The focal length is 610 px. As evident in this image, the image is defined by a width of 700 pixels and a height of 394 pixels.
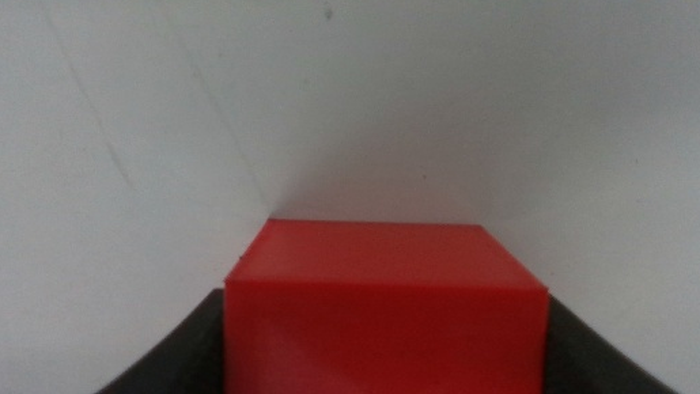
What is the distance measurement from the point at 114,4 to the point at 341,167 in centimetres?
6.0

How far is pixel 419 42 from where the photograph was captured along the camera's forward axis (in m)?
0.135

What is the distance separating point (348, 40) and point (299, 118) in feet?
0.067

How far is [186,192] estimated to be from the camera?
13.8 centimetres

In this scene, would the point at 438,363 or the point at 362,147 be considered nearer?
the point at 438,363

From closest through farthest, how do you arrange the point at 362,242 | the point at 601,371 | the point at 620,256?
the point at 601,371 → the point at 362,242 → the point at 620,256

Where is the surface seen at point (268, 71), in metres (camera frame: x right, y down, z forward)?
(-0.018, -0.028, 0.134)

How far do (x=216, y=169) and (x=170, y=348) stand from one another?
0.053 metres

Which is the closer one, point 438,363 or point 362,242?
point 438,363

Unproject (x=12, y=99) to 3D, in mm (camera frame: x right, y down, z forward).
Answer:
(-73, -21, 132)

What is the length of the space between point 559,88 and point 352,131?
47 millimetres

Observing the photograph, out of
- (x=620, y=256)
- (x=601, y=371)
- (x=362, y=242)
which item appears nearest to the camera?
(x=601, y=371)

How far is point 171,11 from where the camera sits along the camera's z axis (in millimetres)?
130

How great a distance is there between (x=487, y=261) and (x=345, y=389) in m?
0.036

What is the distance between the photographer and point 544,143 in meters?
0.141

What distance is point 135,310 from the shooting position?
0.142 meters

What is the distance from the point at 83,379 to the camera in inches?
5.69

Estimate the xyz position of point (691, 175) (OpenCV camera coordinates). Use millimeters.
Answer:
(79, -5, 144)

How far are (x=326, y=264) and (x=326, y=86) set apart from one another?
4.5cm

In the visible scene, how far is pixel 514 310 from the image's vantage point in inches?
3.98

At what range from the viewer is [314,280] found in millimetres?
99

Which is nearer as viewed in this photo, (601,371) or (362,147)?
(601,371)

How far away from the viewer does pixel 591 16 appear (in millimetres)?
136
